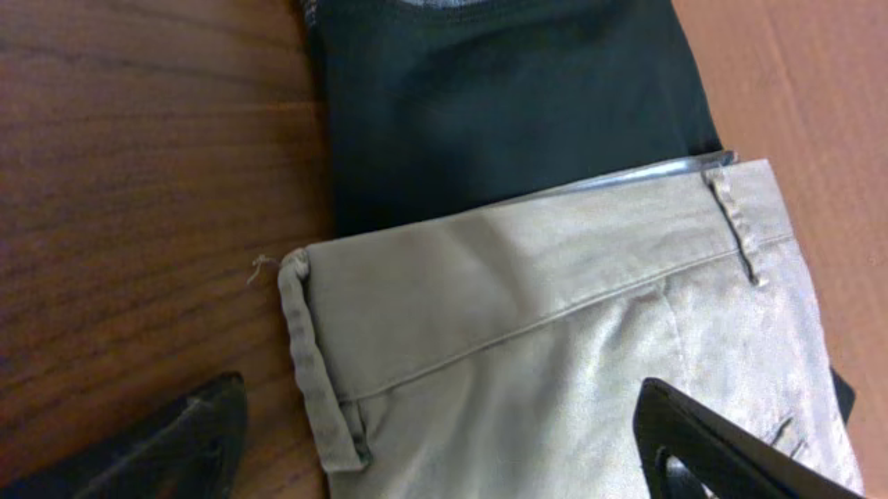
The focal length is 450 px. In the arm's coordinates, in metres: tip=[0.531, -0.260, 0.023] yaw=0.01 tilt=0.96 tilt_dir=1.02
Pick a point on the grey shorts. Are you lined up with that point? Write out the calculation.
Grey shorts: at (486, 320)
Spot straight below the gripper: (409, 412)
Error right in the image ~ 0.019 m
Error up in the image ~ 0.022 m
Image right, in the arm's axes = (cos(yaw), sin(yaw)) = (cos(0.01), sin(0.01)) = (1.000, 0.010)
Image up, in the arm's axes = (-sin(yaw), cos(yaw)) = (-0.010, 1.000)
Move = error right * image right + error up * image up = 0.019 * (1.000, 0.010) + 0.022 * (-0.010, 1.000) = (0.019, 0.022) m
New position = tip + move = (0.531, -0.260) + (0.019, 0.022) = (0.550, -0.238) m
Distance to move = sqrt(0.019**2 + 0.022**2) = 0.029 m
Lined up (within 0.02 m)? 0.029 >= 0.02, so no
